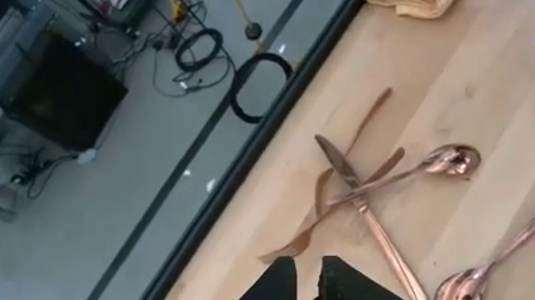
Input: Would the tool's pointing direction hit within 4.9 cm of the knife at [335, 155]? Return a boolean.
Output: false
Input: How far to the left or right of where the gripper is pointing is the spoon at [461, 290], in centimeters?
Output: 16.1 cm right
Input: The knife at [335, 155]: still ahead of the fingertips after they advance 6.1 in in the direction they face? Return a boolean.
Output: true
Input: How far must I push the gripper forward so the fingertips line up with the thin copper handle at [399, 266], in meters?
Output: 0.259 m
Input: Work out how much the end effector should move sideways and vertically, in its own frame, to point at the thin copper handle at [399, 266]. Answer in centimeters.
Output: 11.8 cm right, then 13.4 cm down
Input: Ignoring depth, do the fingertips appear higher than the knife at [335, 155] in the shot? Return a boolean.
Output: false
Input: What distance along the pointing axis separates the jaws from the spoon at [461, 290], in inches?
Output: 8.6 in
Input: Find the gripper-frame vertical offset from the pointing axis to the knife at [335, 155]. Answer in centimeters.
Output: 5.1 cm down
